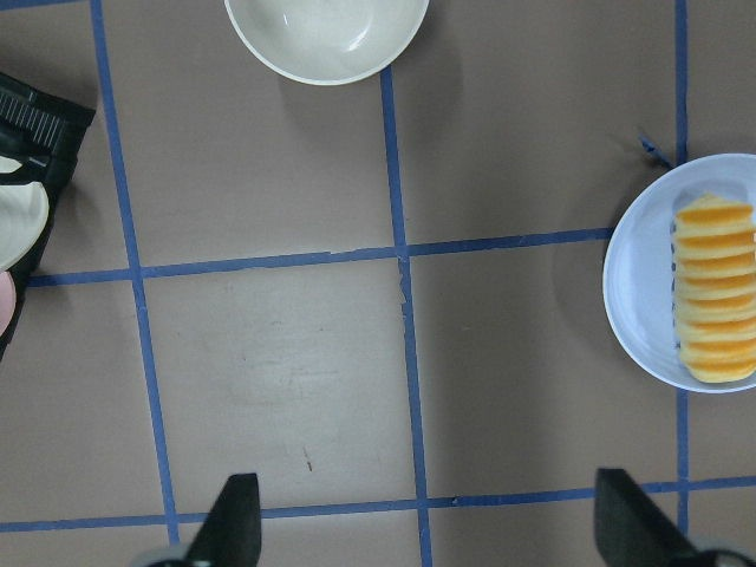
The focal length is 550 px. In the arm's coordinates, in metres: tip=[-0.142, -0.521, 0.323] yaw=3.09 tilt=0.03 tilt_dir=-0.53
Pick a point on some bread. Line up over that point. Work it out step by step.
Bread: pixel (712, 239)
Where the gripper would land: (407, 312)
Error right in the picture ≈ 0.242 m
Error up in the picture ≈ 0.061 m
Picture right, in the arm's axes = (cos(yaw), sin(yaw)) = (cos(3.09), sin(3.09)) = (-0.999, 0.052)
Picture up, in the arm's axes = (-sin(yaw), cos(yaw)) = (-0.052, -0.999)
Move = error right * picture right + error up * picture up = 0.242 * (-0.999, 0.052) + 0.061 * (-0.052, -0.999) = (-0.245, -0.048) m
Target = tip + move = (-0.142, -0.521) + (-0.245, -0.048) = (-0.387, -0.569) m
Distance to move = sqrt((-0.245)^2 + (-0.048)^2) = 0.250 m
Already lined up (within 0.02 m)? 0.250 >= 0.02, so no
